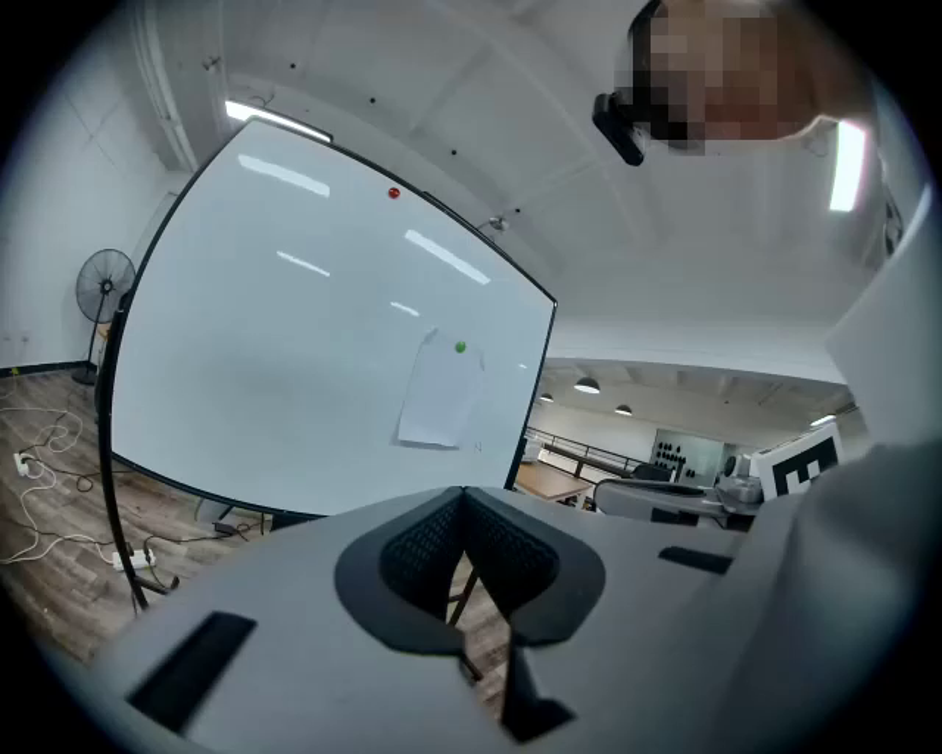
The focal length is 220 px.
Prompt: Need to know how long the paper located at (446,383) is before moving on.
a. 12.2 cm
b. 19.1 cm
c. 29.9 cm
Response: c

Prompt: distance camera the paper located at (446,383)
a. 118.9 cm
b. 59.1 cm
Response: b

